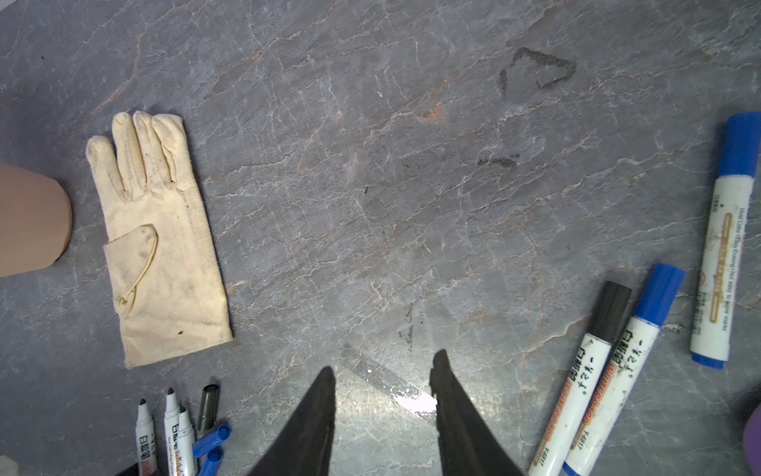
Q1. If you scatter-plot the objects' pixel coordinates on matplotlib's default y-up axes without inverting them, which of the white pen at pixel 144,427 or the glove at pixel 170,300 is plotted lower?
A1. the glove

Q2. Spin the picture half a turn in its own plane. Which side of the white pen at pixel 144,427 is the blue pen cap at pixel 667,276 on then, left or right?
A2. left

Q3. Which sits closer to the frame's left border: the glove at pixel 170,300 or the black cap at pixel 606,326?
A3. the glove

Q4. Suppose wrapping paper unrolled sideways across the frame reached the blue pen cap at pixel 667,276 first and the glove at pixel 170,300 second. Which edge, left or right, did it start at?
A4. right

Q5. If they were exactly equal in size, which would fill less of the frame: the white pen at pixel 144,427 or the blue pen cap at pixel 667,276?
A5. the white pen

Q6. To drag a cursor across this photo from the black cap at pixel 606,326 to the white pen at pixel 144,427, which way would you move the mouse, left or right?
A6. left

